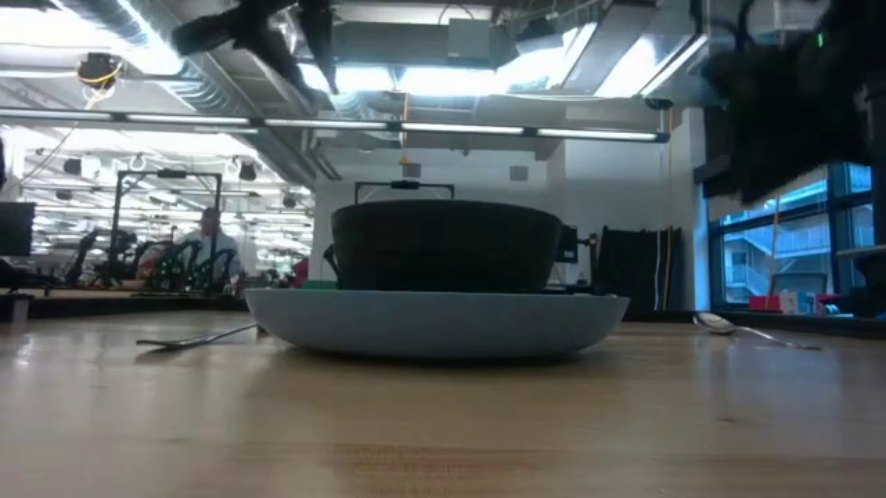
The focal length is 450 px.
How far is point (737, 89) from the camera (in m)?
0.435
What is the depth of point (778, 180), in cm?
39.9
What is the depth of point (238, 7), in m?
0.381
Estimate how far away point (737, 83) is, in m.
0.424
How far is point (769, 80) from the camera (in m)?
0.330
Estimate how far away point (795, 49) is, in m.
0.388
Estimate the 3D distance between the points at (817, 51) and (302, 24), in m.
0.415
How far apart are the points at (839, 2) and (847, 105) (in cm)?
8.2
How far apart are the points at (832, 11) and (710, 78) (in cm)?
10.0
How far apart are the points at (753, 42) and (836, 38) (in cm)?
6.8
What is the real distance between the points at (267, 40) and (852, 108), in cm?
48.4
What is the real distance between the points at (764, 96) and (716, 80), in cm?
3.8
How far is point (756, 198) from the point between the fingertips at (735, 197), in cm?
1.8
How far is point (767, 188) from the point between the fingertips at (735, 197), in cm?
2.5
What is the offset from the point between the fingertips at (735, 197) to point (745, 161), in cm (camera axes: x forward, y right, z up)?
-2.4, -0.7, 2.8
